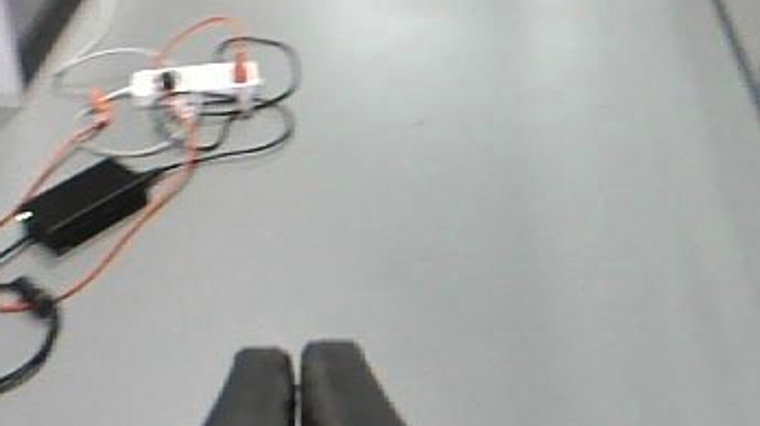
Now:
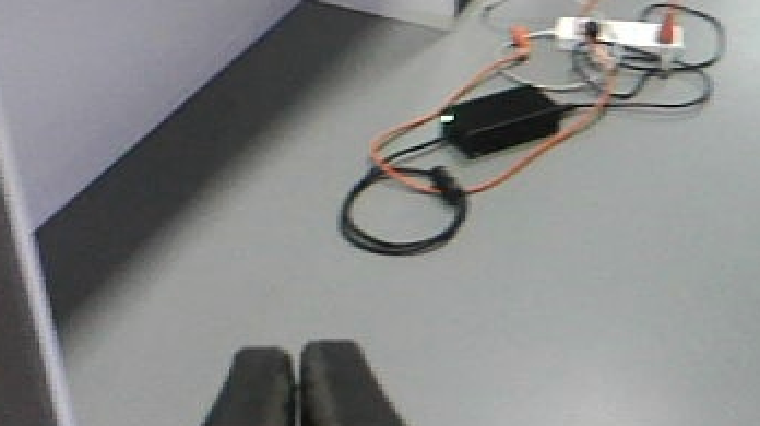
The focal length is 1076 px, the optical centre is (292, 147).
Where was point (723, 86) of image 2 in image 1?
[304, 115]
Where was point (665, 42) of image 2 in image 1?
[240, 81]
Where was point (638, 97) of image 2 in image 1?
[224, 145]
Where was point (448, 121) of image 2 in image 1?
[27, 218]
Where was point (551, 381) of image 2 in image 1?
out of view
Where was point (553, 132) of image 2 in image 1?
[143, 204]
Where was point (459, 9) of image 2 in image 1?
[26, 82]
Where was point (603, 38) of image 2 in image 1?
[180, 88]
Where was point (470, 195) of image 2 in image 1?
[62, 301]
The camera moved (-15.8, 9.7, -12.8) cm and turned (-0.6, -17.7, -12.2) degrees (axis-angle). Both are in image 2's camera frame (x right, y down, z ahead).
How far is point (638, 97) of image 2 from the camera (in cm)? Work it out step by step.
Match in image 1: (224, 145)
Lens distortion: small
Without the rotation = (224, 145) rotated by (0.6, 17.7, 12.2) degrees = (563, 155)
Parallax in x = 563 − 638 = -75 px
Pixels from centre = 563 − 292 = 271 px
Depth = (focal length × move right − pixels from centre × move ahead) ÷ parallax = (1076 × (-15.8) − 271 × (-12.8)) ÷ (-75) = (-17000.8 − (-3468.8)) ÷ (-75) = -13532 ÷ (-75) = 180.4 cm
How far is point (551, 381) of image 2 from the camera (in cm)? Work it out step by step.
Match in image 1: out of view, so can't triangulate
Estimated depth ≈ 130.2 cm
